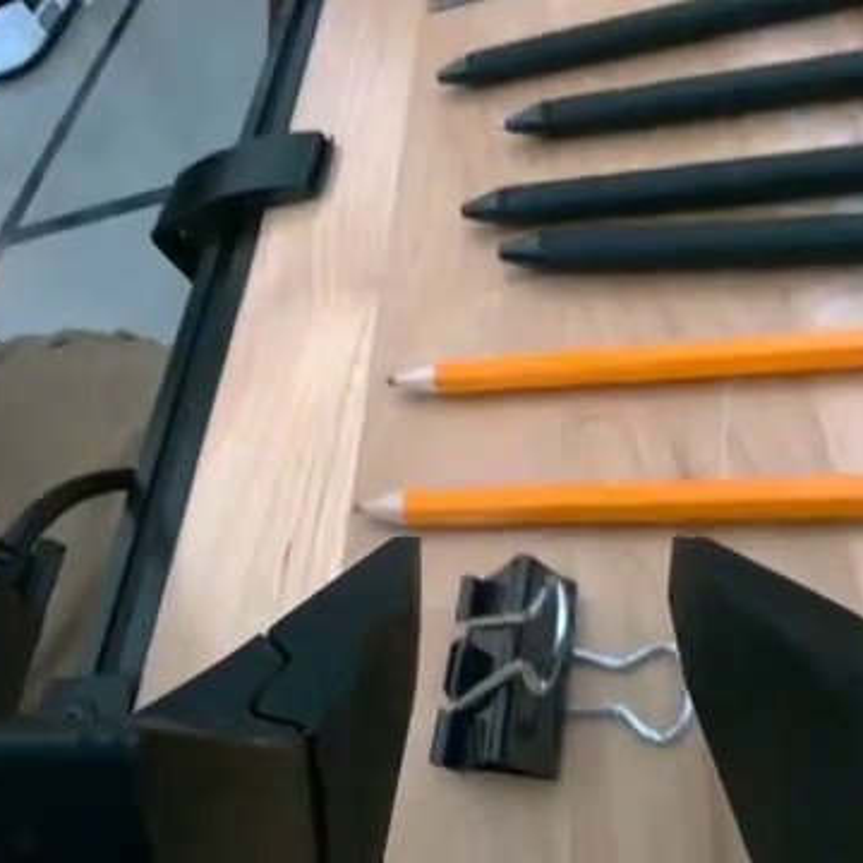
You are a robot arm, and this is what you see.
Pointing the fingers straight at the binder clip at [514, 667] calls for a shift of 0.00 m left and 0.02 m down.
